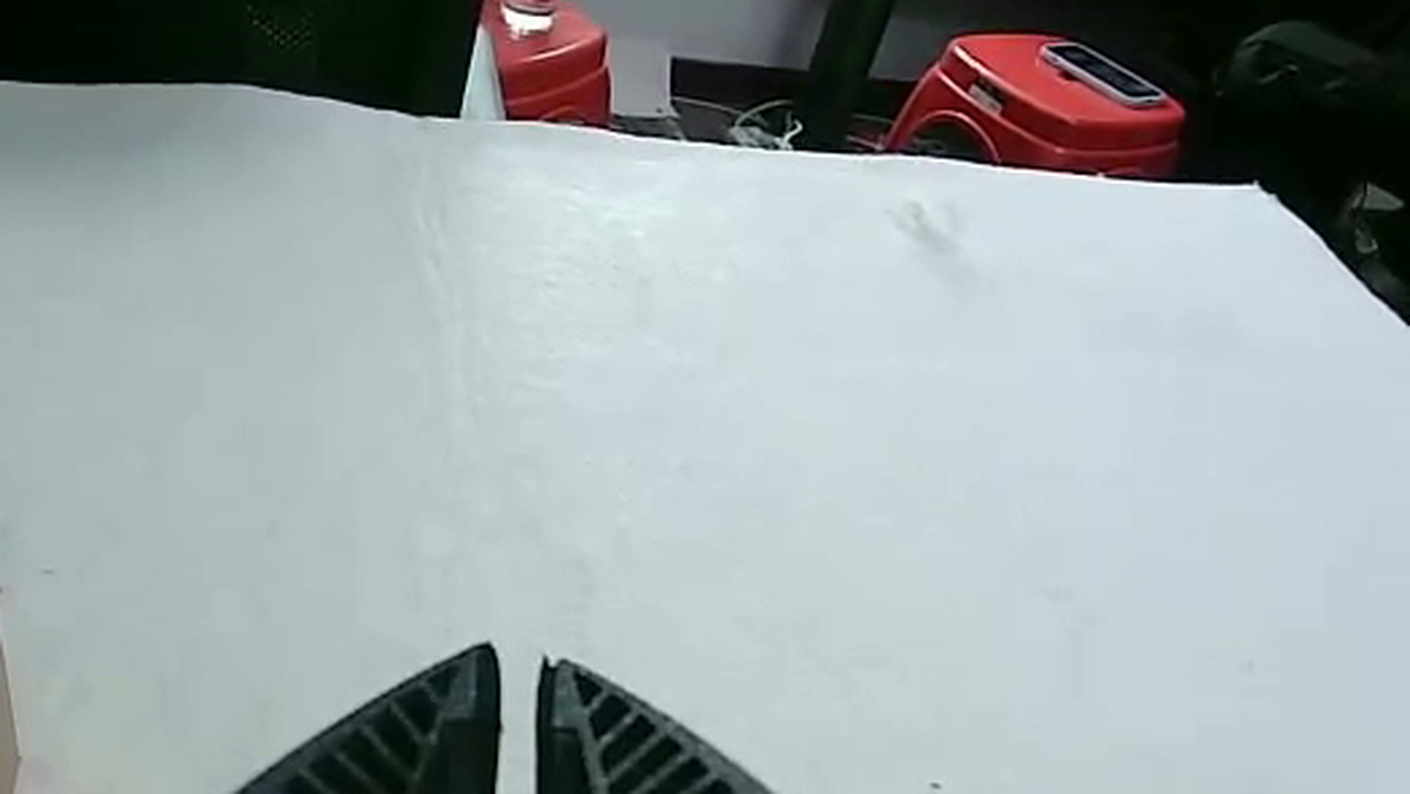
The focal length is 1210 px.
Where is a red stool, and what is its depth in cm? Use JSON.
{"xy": [994, 100], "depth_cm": 135.5}
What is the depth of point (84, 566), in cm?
26.1
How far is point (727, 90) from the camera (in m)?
2.027
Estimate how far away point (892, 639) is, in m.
0.287
